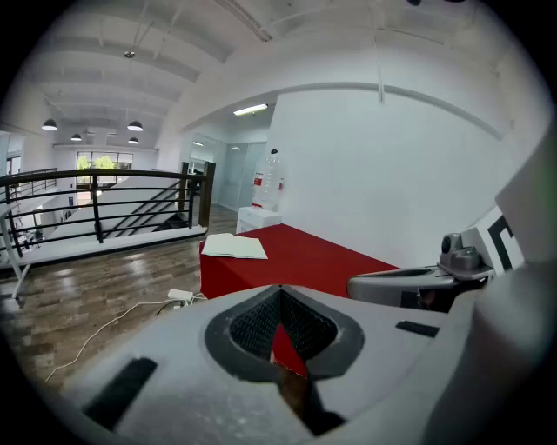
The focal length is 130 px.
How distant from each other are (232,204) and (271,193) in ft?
12.674

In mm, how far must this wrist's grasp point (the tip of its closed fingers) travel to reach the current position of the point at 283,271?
452

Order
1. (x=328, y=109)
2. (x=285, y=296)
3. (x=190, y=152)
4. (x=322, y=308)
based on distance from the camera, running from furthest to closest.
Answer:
(x=190, y=152), (x=328, y=109), (x=285, y=296), (x=322, y=308)

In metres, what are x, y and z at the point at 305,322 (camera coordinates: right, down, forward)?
(0.017, 0.065, 0.071)

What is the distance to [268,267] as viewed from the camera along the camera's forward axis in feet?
1.770

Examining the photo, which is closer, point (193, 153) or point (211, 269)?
point (211, 269)

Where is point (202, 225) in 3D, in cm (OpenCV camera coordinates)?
(-142.6, 7.8, 225.7)

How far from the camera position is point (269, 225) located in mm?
1098

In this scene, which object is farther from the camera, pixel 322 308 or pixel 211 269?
pixel 211 269

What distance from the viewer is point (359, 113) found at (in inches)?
30.77

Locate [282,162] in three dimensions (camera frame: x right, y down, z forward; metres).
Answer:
(0.031, -0.499, 1.047)

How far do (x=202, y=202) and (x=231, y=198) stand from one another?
8.367 ft

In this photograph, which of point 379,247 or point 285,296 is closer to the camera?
point 285,296

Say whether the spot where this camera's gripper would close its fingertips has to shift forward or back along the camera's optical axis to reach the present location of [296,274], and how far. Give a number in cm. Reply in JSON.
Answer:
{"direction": "forward", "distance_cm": 42.2}

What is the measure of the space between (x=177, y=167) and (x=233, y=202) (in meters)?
2.208

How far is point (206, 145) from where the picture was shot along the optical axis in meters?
4.031

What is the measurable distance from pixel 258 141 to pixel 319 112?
136.65 inches

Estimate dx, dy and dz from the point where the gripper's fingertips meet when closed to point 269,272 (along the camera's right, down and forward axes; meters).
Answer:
(-0.045, 0.153, 0.397)

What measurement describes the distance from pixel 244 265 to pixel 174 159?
14.970ft

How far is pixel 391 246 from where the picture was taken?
30.60 inches

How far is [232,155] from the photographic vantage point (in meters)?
4.468

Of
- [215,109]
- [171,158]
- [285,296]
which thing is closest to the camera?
[285,296]

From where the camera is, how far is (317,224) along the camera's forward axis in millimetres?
1076

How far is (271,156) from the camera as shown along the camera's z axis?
3.379 ft

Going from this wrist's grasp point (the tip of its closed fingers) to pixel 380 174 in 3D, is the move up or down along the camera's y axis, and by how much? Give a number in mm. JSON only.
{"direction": "up", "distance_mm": 395}

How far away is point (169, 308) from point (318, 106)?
7.205 feet

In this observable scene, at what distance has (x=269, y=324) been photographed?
0.272ft
